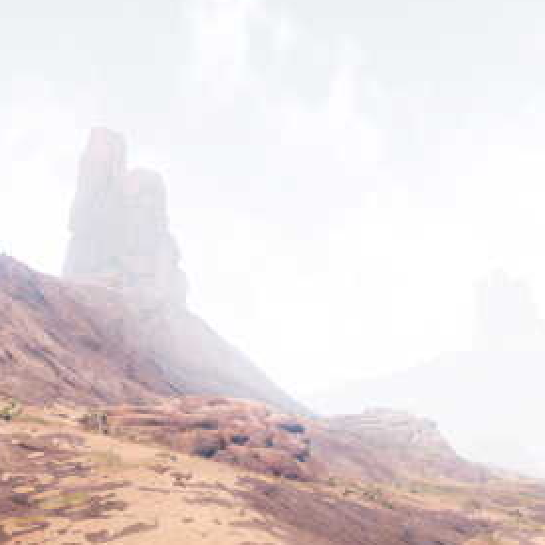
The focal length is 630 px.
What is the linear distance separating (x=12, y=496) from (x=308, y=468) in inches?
773

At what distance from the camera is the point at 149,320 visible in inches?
2905

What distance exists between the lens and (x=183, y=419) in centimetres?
3135

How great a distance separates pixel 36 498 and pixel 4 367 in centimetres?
1878

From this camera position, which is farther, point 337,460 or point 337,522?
point 337,460

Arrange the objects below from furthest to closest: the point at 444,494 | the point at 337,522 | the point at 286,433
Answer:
1. the point at 444,494
2. the point at 286,433
3. the point at 337,522

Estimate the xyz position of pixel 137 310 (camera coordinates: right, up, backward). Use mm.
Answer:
(-15799, -4942, -73577)

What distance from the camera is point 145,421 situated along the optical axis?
1223 inches

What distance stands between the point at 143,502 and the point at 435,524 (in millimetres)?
19318

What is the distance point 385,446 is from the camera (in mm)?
60601

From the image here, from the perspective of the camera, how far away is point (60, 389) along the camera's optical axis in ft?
116

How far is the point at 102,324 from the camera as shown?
2435 inches

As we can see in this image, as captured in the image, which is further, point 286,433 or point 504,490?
point 504,490

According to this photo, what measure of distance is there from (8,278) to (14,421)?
2692cm

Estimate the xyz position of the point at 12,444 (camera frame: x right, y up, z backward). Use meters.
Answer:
(-8.76, -5.94, -20.73)

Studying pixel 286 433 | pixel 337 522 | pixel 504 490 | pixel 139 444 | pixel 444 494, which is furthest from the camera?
pixel 504 490

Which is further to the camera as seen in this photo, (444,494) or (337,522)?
(444,494)

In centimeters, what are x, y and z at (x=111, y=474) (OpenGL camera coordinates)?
(-494, -631, -1880)

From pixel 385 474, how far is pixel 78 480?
40.4 metres

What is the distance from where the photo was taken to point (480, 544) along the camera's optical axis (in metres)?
30.5

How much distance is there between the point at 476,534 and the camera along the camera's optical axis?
32.0m

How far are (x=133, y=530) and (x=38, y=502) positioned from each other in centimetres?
368

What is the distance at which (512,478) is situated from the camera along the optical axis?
61.8m
